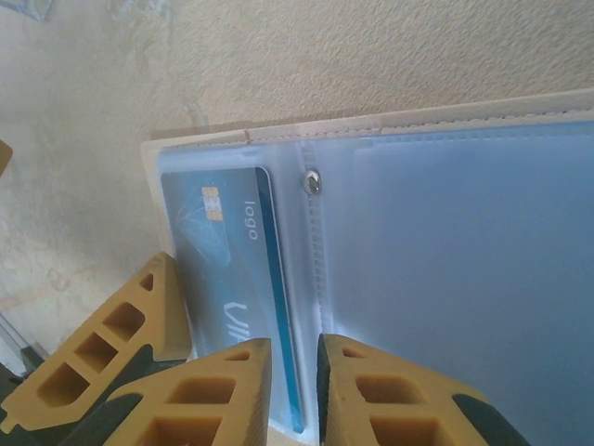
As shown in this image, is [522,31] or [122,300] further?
[122,300]

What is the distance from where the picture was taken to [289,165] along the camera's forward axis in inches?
3.86

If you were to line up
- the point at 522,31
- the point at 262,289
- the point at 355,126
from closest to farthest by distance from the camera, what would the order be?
the point at 522,31, the point at 355,126, the point at 262,289

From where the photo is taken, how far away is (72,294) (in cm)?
27.4

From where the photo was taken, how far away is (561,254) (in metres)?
0.067

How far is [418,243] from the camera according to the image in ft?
0.277

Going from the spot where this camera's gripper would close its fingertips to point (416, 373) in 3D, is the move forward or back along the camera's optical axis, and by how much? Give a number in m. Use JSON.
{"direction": "back", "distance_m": 0.023}

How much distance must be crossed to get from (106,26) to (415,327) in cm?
15.8

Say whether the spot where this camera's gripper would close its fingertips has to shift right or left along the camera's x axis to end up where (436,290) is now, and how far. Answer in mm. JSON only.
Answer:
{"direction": "right", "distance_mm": 32}

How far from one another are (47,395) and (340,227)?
0.311 ft

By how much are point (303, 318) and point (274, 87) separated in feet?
0.222

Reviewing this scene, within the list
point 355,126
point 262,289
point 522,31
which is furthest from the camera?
point 262,289

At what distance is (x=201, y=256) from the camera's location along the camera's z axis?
0.127m

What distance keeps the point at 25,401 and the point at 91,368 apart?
0.054 ft

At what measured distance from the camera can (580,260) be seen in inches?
2.56

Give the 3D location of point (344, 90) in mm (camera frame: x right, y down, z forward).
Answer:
(12, -31, 88)

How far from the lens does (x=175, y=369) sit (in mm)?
73

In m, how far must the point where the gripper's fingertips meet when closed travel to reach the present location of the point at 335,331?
0.019

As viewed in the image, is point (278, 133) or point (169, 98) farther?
point (169, 98)

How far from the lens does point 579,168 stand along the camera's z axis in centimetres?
6.2

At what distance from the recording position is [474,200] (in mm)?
74

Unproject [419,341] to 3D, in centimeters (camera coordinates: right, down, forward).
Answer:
(3.2, 3.1, 9.3)

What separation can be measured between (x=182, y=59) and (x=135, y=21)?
0.096 feet

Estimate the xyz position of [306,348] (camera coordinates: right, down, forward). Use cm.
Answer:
(0.4, 4.0, 11.4)

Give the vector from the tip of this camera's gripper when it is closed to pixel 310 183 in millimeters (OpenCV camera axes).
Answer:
(3, -44, 4)

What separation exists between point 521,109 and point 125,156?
0.154 m

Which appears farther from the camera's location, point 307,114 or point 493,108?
point 307,114
